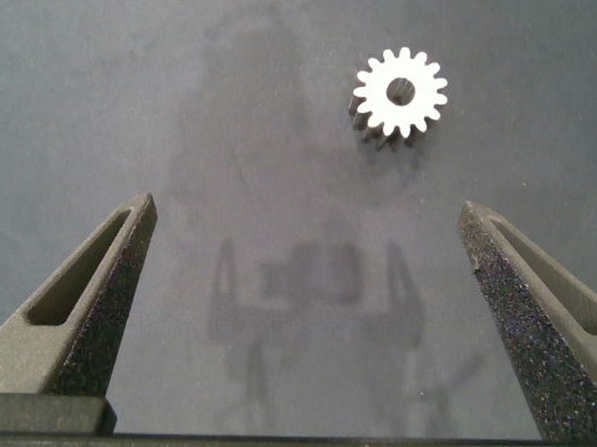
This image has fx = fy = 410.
### In three-dimensional space, how far apart are point (x=101, y=328) and the smaller gear at (x=401, y=92)?
211 millimeters

### the depth at the smaller gear at (x=401, y=92)?
240 millimeters

### Out of point (x=418, y=144) and point (x=101, y=328), which is closer in?
point (x=101, y=328)

### What's the camera depth reading for point (x=258, y=266)?
255 millimeters

### What distance is point (x=210, y=121) from the camera at?
258 millimeters

### Estimate, in the real 3D scene, the distance from point (x=383, y=121) to point (x=418, y=144).
42 millimeters

